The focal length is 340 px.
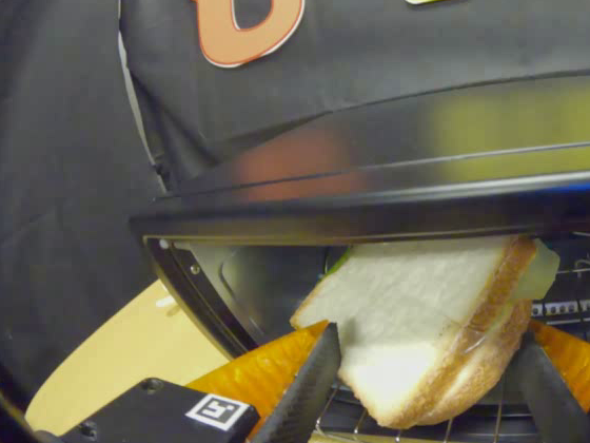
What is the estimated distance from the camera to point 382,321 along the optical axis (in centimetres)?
12.8

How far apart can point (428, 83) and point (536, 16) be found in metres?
0.212

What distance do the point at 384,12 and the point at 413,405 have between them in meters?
0.572

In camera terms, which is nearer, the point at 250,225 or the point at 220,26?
the point at 250,225

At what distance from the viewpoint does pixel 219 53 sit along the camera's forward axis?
632 mm

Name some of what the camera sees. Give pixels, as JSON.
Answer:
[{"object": "light wooden tabletop", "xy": [101, 368]}]

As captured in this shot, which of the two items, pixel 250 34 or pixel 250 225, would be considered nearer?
pixel 250 225

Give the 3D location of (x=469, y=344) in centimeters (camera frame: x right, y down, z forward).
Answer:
(5.7, 5.2, 10.1)

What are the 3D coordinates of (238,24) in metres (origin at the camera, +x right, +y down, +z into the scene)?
(-0.162, -0.443, 0.587)

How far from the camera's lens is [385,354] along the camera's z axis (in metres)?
0.122

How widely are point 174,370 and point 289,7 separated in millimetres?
662

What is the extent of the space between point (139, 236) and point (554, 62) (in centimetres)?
52.3

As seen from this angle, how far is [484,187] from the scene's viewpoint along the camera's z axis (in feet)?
0.220

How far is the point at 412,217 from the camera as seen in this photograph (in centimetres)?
7.9

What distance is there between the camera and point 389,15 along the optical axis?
43.0 centimetres

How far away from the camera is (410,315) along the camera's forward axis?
0.391 ft

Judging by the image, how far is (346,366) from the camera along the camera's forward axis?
0.447 ft

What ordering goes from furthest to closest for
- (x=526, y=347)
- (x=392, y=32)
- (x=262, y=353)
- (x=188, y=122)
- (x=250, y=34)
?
(x=188, y=122) > (x=250, y=34) > (x=392, y=32) > (x=262, y=353) > (x=526, y=347)
